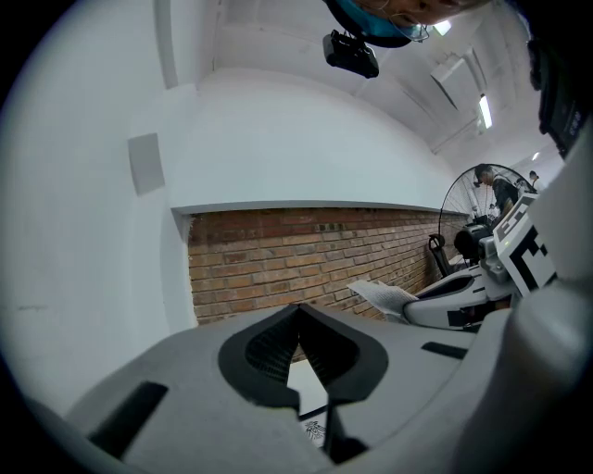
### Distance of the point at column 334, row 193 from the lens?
about 28.9 inches

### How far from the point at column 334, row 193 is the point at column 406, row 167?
about 43.3 inches

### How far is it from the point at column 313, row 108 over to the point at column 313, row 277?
about 49.5 inches

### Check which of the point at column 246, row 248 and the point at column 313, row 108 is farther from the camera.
the point at column 313, row 108

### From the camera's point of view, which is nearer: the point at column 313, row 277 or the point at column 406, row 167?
the point at column 313, row 277

